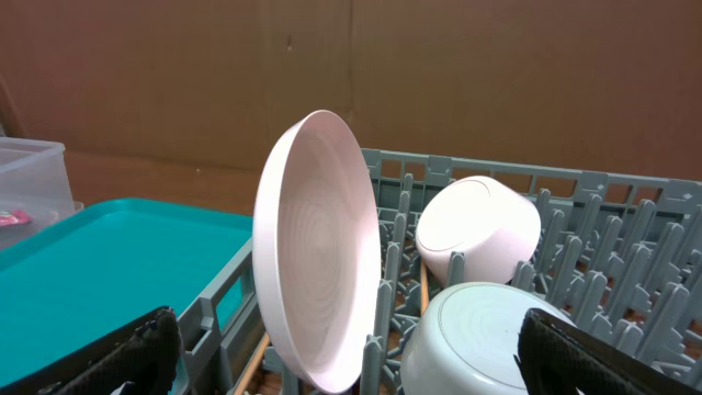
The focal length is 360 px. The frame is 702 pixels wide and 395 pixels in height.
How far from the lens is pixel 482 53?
0.519 m

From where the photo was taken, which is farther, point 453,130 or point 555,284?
point 453,130

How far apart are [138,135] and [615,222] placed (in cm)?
82.0

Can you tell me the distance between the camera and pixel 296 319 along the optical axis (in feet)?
0.720

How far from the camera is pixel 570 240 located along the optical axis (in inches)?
13.14

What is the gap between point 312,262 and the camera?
25.8 cm

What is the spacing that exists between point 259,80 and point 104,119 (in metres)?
0.377

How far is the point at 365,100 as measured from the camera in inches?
23.13

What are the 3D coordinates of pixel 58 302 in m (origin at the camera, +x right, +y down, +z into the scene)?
(-0.290, 0.106, 0.353)

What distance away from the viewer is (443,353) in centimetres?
19.9

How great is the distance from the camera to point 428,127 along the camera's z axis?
58.4 centimetres

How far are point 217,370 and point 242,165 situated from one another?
49.9cm

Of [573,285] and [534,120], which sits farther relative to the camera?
[534,120]

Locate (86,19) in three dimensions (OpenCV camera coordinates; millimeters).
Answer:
(-482, -325, 648)

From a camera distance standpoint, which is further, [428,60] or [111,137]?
[111,137]

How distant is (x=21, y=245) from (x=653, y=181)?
0.742 m

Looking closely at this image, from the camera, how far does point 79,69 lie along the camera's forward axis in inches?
27.60

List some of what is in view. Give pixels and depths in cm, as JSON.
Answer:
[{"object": "plate", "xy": [313, 252], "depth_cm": 26.2}]
